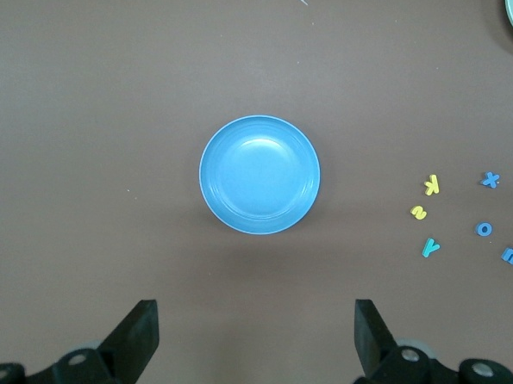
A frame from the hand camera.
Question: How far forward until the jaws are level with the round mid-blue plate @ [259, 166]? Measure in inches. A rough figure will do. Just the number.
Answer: 16

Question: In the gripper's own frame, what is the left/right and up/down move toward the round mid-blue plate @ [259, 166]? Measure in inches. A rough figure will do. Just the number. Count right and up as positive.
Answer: [-1, 2]

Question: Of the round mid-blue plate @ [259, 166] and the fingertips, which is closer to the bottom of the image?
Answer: the fingertips

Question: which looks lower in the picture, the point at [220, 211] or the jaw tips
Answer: the jaw tips

